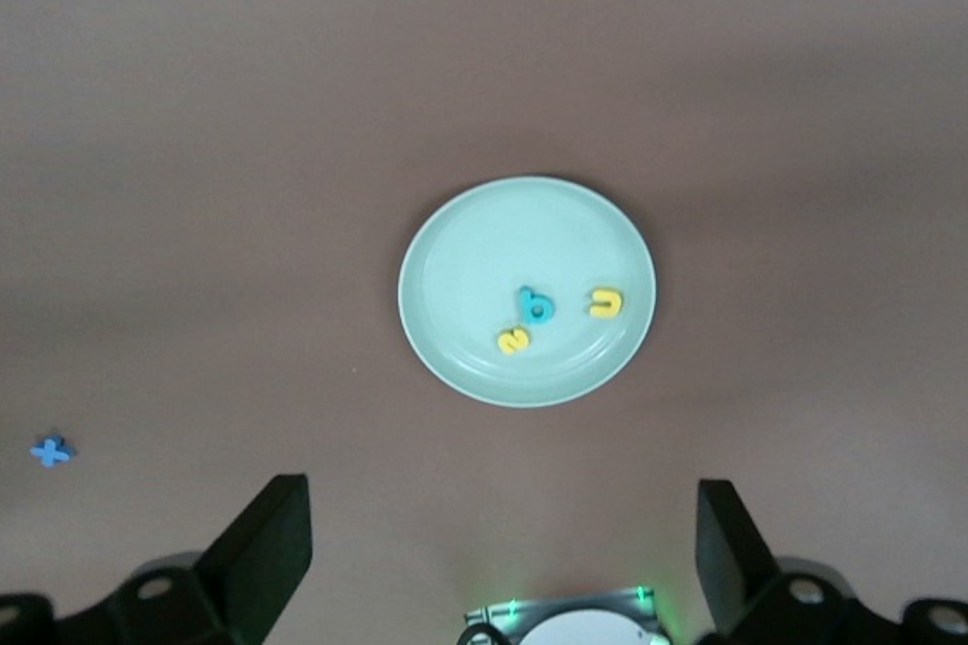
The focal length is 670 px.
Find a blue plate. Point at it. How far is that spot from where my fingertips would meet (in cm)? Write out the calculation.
Where the fingertips would meet: at (509, 495), depth ≈ 16.4 cm
Blue plate: at (527, 277), depth ≈ 52.9 cm
Ahead = object depth - fingertip depth = 52.9 - 16.4 = 36.5 cm
Right of the fingertips ≈ -0.9 cm
Down from the fingertips ≈ -4.1 cm
Distance = √(ahead² + right² + down²) = √(36.5² + (-0.9)² + (-4.1)²) = 36.7 cm
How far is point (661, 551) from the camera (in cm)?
66.7
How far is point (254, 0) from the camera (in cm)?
43.7
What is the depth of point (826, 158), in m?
0.509
